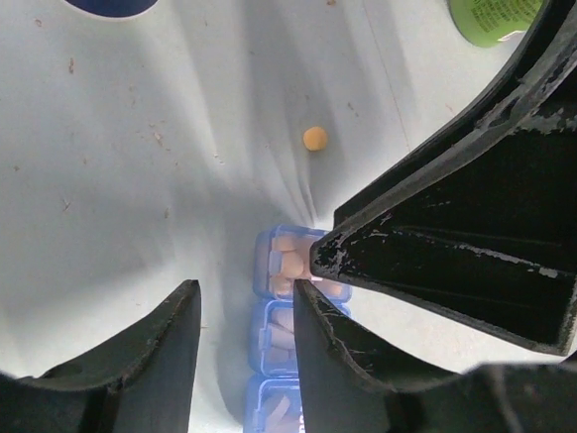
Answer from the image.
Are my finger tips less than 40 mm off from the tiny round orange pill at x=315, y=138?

No

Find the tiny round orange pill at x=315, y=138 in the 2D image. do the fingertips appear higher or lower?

Lower

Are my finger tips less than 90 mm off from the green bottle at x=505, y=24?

No

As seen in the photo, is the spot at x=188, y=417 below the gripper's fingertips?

Yes

